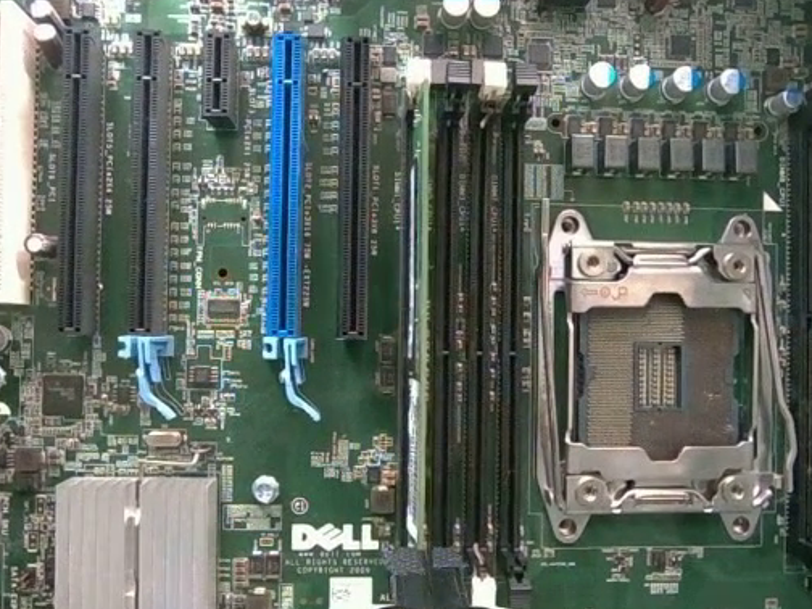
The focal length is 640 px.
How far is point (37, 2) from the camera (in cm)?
18.1
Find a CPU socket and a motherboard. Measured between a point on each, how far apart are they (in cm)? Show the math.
CPU socket: at (661, 397), depth ≈ 19.8 cm
Motherboard: at (314, 258), depth ≈ 19.5 cm
Difference in the image plane ≈ 11.6 cm
Depth difference = 19.8 - 19.5 = 0.3 cm
Straight-line distance = √(difference in the image plane² + depth difference²) = √(11.6² + 0.3²) = 11.6 cm
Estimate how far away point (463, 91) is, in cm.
18.3
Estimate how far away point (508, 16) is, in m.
0.200
